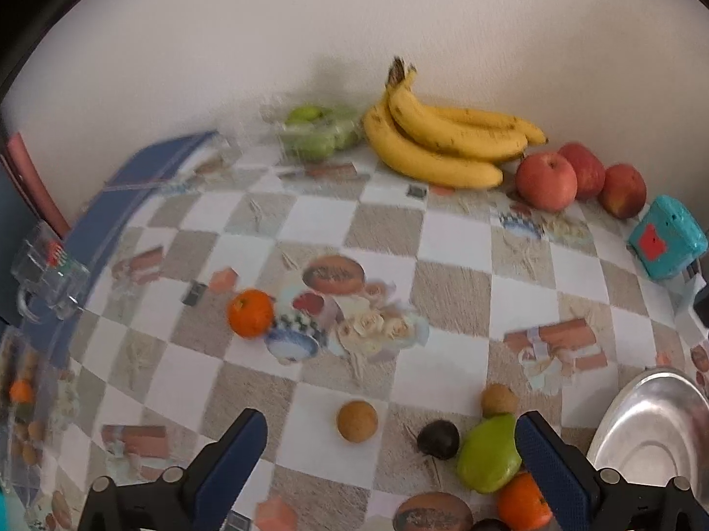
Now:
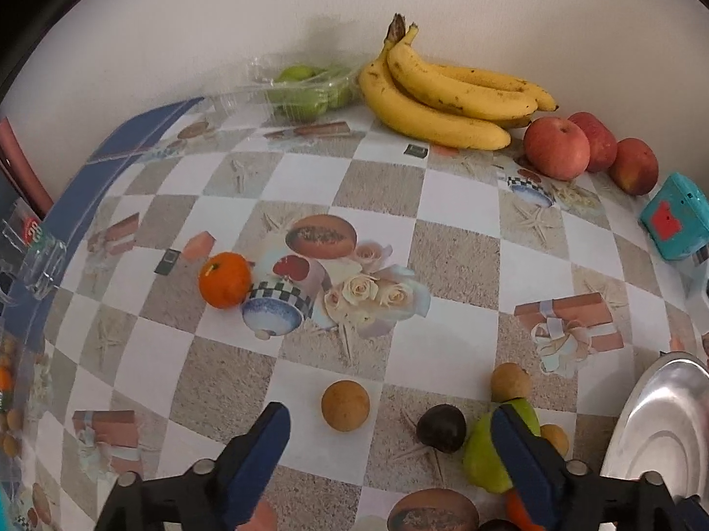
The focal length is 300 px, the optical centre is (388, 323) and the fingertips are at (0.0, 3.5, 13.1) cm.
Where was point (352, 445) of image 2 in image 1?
[362, 454]
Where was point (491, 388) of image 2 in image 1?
[482, 405]
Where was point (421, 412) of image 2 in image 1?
[421, 426]
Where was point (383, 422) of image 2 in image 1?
[389, 435]
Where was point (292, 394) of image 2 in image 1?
[311, 412]
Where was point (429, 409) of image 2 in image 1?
[428, 424]
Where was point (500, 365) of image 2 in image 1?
[490, 386]
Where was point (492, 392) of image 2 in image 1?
[482, 409]
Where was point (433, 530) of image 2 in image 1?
[432, 528]
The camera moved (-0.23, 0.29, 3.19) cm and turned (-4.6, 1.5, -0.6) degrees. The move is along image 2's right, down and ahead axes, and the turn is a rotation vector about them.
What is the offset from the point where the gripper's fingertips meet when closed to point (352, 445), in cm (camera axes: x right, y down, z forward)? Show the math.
Match in image 1: (362, 454)
Lens distortion: too large to triangulate
Depth by eye ≈ 15.7 cm
Right of the camera ≈ -2.0 cm
Down from the camera ≈ 6.8 cm
From the fingertips = (right, down, depth) - fingertips = (-2.0, 6.8, 15.7) - (0.0, 3.5, 13.1) = (-2.0, 3.3, 2.6) cm
Between the fingers? no
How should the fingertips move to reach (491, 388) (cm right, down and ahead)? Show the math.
Match in image 1: (482, 405)
Lens distortion: small
Corrected for the turn = (482, 405) rotated by (4.6, -1.5, 0.6) degrees = (471, 380)
Parallax in x = 471 - 491 = -20 px
Pixels from centre = 471 - 388 = 83 px
Depth = (focal length × move right - pixels from centre × move ahead) / parallax = (300 × (-0.23) - 83 × 3.19) / (-20) = (-69 - 264.77) / (-20) = -333.77 / (-20) = 16.7 cm
Right of the camera ≈ 6.1 cm
Down from the camera ≈ 3.8 cm
From the fingertips = (right, down, depth) - fingertips = (6.1, 3.8, 16.7) - (0.0, 3.5, 13.1) = (6.1, 0.3, 3.6) cm
Between the fingers? no
